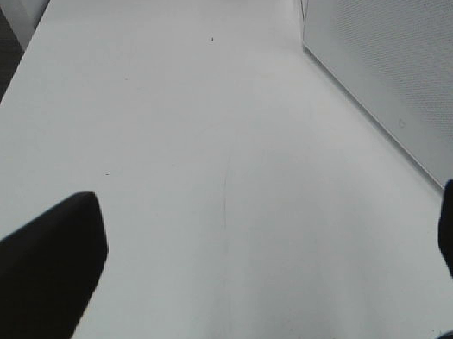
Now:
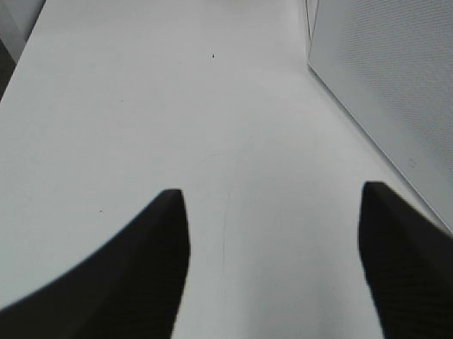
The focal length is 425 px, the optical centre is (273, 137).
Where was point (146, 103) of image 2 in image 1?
[148, 81]
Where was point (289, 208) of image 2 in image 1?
[286, 171]
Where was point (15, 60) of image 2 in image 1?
[24, 48]
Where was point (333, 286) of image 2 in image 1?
[329, 240]
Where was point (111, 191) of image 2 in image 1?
[116, 158]
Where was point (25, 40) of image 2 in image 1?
[34, 28]
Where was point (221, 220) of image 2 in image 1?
[221, 182]
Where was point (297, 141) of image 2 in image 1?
[293, 112]
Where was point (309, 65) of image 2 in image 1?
[304, 45]
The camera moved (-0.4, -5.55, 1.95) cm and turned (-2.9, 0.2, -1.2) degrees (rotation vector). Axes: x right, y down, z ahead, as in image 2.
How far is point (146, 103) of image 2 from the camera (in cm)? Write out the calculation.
Same point in image 1: (148, 81)
Lens distortion: small
Corrected for the turn = (148, 81) rotated by (2.9, -0.2, 1.2) degrees = (147, 56)
Parallax in y = 56 − 103 = -47 px
Pixels from centre = 56 − 137 = -81 px
Depth = (focal length × move down − pixels from centre × move ahead) ÷ parallax = (425 × (-5.55) − (-81) × 1.95) ÷ (-47) = (-2358.75 − (-157.95)) ÷ (-47) = -2200.8 ÷ (-47) = 46.8 cm
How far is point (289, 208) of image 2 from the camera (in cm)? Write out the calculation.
Same point in image 1: (286, 171)
Lens distortion: small
Corrected for the turn = (286, 171) rotated by (2.9, -0.2, 1.2) degrees = (284, 150)
Parallax in y = 150 − 208 = -58 px
Pixels from centre = 150 − 137 = 13 px
Depth = (focal length × move down − pixels from centre × move ahead) ÷ parallax = (425 × (-5.55) − 13 × 1.95) ÷ (-58) = (-2358.75 − 25.35) ÷ (-58) = -2384.1 ÷ (-58) = 41.1 cm
